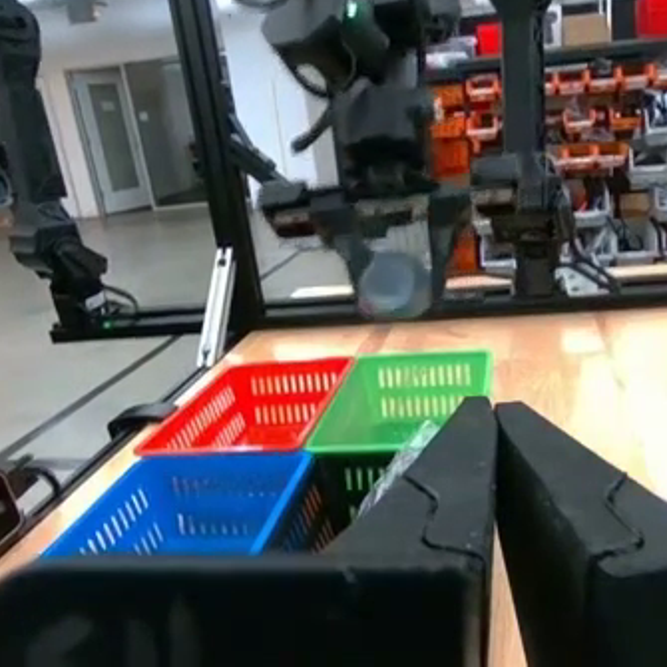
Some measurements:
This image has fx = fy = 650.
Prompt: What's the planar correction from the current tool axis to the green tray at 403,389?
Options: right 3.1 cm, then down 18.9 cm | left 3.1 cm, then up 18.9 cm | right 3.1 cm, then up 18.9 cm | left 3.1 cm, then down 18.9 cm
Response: left 3.1 cm, then down 18.9 cm

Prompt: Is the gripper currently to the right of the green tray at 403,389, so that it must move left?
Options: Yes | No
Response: Yes

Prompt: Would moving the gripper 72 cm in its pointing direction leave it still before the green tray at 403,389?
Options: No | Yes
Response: No

